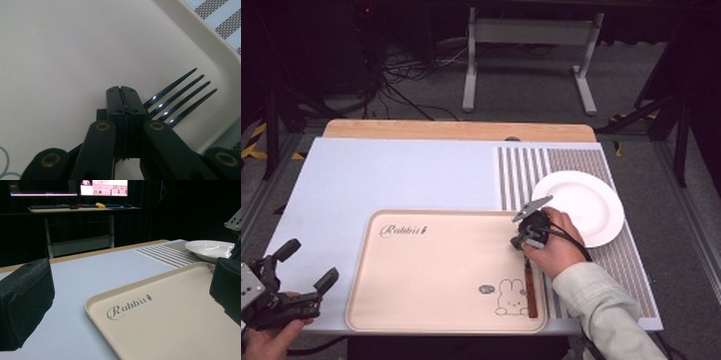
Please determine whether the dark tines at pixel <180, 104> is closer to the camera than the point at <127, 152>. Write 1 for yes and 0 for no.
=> 0
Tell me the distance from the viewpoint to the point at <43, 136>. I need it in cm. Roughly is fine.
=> 11
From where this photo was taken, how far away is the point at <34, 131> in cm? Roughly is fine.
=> 11
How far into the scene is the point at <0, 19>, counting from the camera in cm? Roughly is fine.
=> 12
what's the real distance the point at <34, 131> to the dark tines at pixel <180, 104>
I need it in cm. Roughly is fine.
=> 10
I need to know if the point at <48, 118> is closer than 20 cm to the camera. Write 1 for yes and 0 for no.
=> 1
